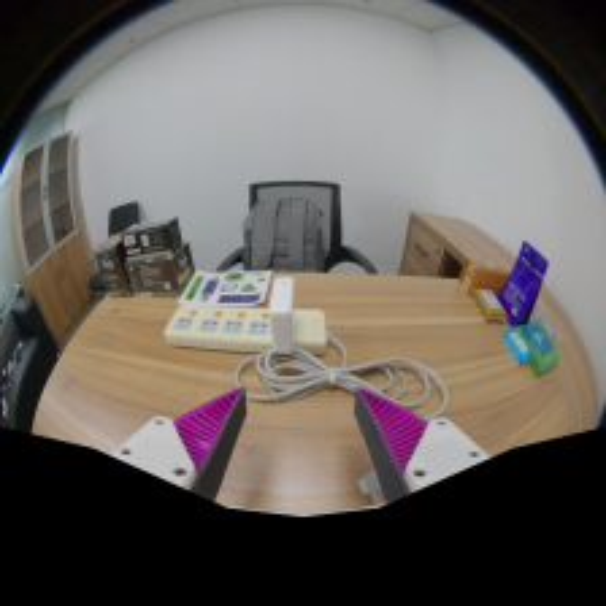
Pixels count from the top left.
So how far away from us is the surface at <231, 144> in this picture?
about 120.3 centimetres
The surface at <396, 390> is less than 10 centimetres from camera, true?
no
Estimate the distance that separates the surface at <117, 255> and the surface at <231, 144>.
about 120.0 centimetres
